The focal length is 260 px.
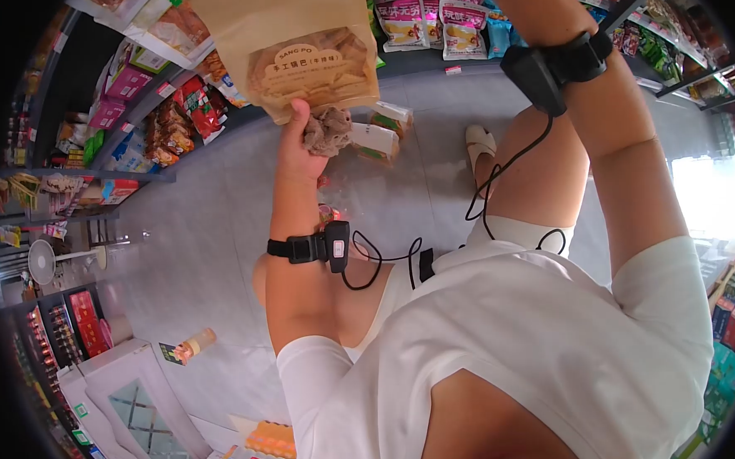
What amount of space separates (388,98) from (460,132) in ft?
0.935

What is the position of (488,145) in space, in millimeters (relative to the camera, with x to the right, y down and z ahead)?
(384, -273, 724)

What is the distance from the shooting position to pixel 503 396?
15.0cm

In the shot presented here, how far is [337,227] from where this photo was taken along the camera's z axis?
1.124ft

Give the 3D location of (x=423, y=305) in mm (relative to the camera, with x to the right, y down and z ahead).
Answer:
(72, 98, 316)

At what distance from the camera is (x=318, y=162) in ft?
1.089

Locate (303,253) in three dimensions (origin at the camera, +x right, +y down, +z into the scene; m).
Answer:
(-0.083, 0.031, 0.327)

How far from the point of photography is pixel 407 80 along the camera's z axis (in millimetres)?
735

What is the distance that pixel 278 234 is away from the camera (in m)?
0.329

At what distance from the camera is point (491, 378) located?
17.0 cm

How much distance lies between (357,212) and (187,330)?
109.6 centimetres

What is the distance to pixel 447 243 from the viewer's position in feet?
2.551

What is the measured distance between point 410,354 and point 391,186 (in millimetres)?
659

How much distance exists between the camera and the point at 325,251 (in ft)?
1.148

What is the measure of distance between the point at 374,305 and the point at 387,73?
0.705 m

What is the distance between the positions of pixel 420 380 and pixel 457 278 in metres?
0.168

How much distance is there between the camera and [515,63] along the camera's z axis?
0.141 meters
